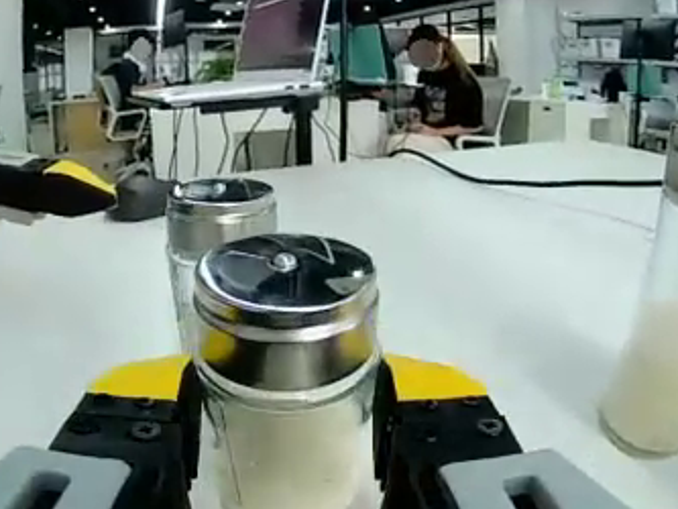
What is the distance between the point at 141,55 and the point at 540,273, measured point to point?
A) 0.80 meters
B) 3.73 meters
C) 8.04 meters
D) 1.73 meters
B

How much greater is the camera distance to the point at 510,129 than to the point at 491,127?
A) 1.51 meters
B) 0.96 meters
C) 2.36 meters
B

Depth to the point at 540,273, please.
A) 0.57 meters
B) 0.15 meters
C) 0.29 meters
C

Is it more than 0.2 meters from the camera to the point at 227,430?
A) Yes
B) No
B

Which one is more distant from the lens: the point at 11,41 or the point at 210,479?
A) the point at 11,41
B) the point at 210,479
A

